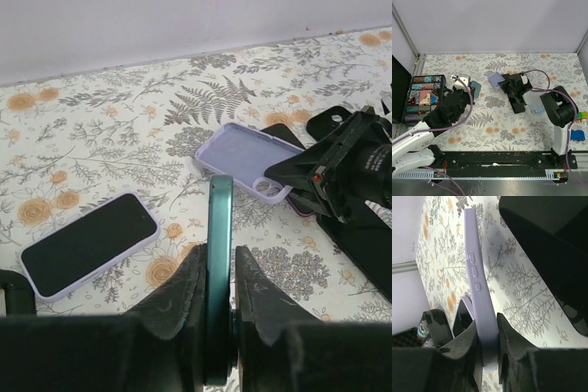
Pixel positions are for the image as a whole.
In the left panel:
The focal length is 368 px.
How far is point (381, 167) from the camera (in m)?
0.325
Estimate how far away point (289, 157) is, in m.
0.439
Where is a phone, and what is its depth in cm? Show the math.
Position in the image: (219, 230)
Edge pixels: (219, 175), (219, 385)
Size in the image = 385 − 175 = 210 px
Real size ≈ 6.2 cm
Distance from the camera = focal length × real size ÷ size in the image = 368 × 6.2 ÷ 210 = 10.9 cm
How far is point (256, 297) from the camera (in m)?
0.090
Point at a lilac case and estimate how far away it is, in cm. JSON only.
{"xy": [89, 245], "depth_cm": 41.7}
